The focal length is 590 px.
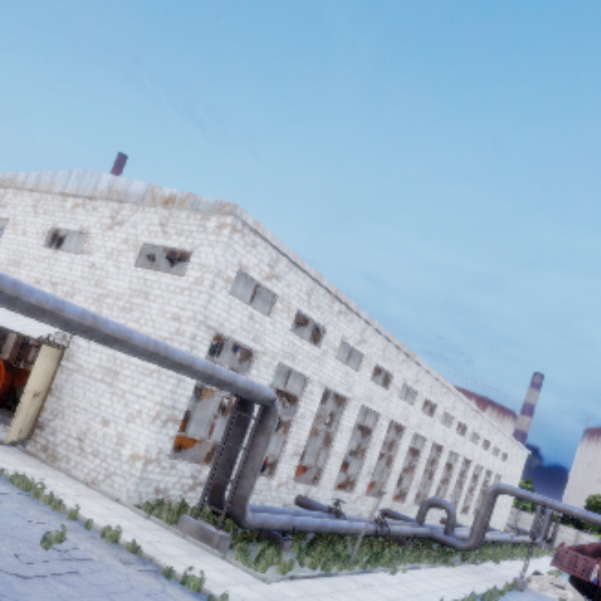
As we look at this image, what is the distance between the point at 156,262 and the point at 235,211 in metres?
16.7

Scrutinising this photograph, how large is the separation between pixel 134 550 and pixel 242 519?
174 inches

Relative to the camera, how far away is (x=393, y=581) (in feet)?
71.0

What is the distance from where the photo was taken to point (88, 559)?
1303cm

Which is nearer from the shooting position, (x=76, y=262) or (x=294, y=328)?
(x=76, y=262)

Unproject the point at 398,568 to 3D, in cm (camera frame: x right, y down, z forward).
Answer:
(430, 1183, 2422)

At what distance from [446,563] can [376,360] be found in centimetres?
1187

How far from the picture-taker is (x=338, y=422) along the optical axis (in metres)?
31.4

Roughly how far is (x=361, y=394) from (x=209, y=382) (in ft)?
59.2

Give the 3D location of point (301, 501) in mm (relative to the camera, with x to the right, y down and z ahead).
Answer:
(53, 10274, 28646)

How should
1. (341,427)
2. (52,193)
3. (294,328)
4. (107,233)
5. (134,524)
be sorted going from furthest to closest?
1. (294,328)
2. (341,427)
3. (52,193)
4. (107,233)
5. (134,524)

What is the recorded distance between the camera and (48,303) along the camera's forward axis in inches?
467

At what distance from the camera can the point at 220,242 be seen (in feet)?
72.9

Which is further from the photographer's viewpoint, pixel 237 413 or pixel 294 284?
pixel 294 284

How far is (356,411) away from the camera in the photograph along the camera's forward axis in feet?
107

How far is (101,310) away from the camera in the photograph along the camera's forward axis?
2431 centimetres

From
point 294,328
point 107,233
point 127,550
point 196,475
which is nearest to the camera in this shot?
point 127,550

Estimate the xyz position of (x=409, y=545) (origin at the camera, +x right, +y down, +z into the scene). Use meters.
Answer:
(6.09, 13.72, 30.95)

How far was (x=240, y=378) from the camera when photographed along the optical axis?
55.9 ft

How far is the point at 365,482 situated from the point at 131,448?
61.1 ft

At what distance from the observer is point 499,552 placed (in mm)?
44080

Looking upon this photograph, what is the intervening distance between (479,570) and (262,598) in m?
23.2

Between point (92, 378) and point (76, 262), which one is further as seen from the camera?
point (76, 262)
